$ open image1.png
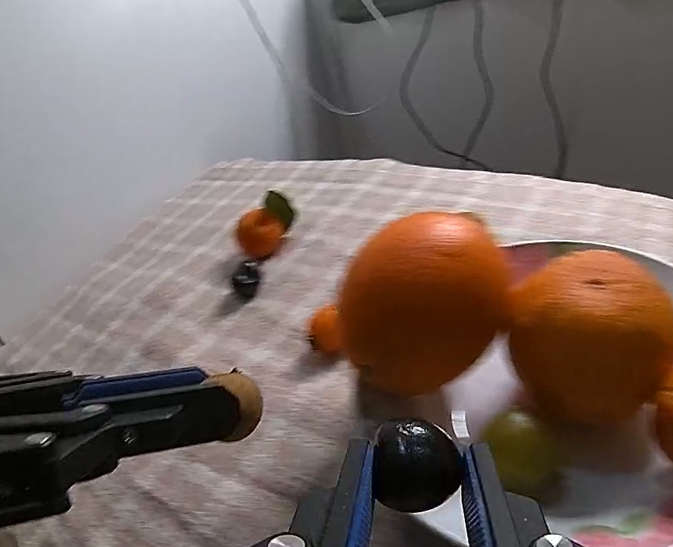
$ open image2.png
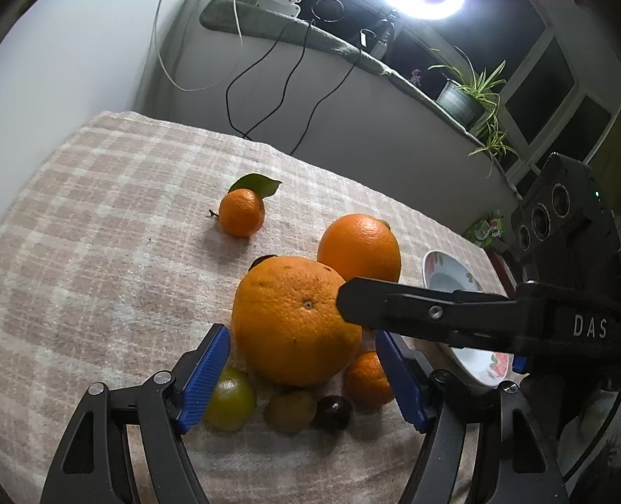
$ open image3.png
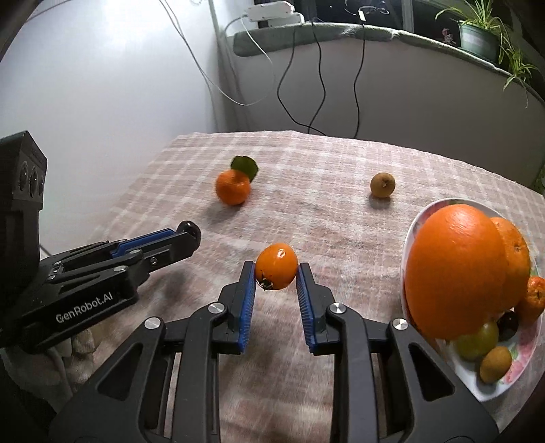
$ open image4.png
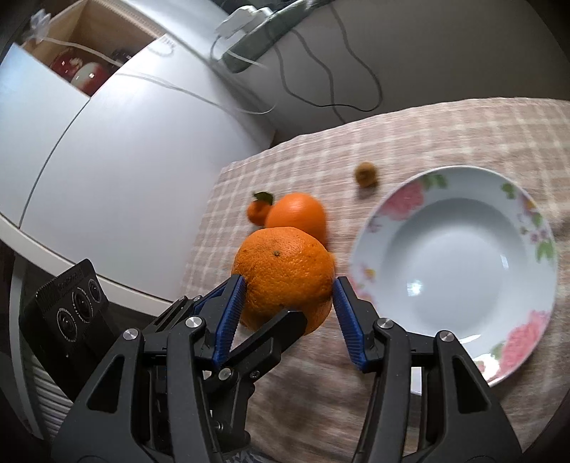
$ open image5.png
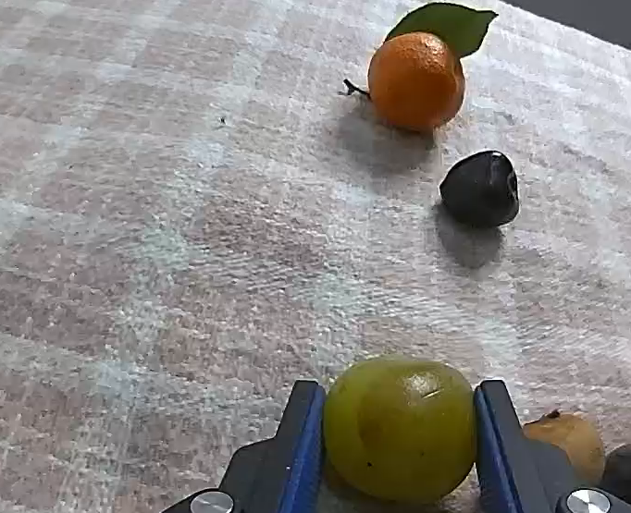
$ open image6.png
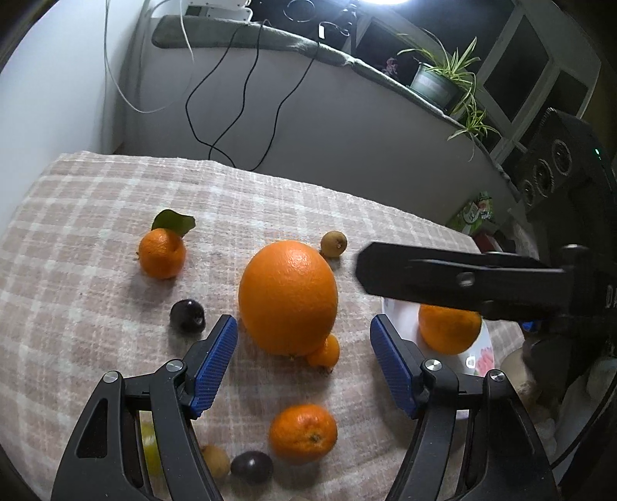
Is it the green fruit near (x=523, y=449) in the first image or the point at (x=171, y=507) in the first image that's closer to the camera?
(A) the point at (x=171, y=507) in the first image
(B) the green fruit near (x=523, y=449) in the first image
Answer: B
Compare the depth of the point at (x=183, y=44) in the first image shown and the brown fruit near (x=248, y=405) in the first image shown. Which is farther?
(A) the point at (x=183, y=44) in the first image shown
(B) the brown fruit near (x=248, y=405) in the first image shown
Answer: A
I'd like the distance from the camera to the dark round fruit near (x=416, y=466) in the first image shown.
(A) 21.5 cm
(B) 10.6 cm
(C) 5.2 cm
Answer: B
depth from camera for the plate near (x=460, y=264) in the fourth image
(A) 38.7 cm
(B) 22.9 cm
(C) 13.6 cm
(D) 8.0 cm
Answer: C
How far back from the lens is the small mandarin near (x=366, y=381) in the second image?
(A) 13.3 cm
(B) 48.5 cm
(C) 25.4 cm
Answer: A
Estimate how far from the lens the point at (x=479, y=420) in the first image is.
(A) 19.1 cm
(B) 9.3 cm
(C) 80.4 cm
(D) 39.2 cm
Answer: A
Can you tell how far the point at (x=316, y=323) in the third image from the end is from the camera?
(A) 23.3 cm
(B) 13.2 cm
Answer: B
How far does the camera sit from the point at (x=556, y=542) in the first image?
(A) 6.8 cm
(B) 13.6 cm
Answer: A
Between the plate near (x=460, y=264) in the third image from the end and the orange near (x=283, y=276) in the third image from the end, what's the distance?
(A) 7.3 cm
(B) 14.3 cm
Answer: B
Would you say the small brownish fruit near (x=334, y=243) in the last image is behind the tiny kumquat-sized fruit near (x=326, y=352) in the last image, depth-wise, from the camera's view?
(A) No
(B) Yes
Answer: B
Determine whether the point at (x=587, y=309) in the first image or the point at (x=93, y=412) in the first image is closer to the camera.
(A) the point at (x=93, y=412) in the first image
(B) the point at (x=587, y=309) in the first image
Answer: A
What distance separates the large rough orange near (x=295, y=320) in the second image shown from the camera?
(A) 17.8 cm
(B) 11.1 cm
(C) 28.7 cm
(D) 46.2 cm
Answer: B
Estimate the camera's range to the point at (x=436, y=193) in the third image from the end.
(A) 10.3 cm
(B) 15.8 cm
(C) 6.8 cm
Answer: B
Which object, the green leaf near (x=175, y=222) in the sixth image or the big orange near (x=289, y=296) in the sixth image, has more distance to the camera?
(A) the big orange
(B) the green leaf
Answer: B
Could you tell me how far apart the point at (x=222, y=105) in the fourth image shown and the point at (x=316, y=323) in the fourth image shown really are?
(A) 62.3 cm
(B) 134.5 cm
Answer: A
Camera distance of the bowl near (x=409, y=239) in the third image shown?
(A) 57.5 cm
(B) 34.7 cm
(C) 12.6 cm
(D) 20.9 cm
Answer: C
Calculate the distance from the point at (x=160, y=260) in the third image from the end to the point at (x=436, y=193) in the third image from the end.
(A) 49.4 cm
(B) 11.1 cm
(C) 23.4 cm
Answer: A
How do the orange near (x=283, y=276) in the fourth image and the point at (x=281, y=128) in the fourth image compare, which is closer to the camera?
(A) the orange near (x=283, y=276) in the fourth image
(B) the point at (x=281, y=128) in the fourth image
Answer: A
